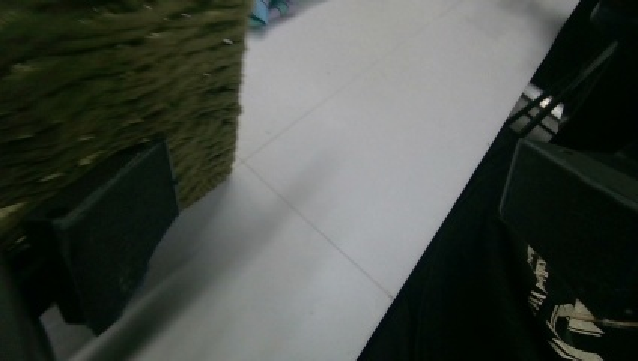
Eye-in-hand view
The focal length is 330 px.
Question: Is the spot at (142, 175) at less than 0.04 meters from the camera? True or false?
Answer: false

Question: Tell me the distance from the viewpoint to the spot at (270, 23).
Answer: Estimated at 0.244 meters.

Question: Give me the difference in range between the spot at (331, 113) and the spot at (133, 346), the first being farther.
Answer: 0.090 meters behind.

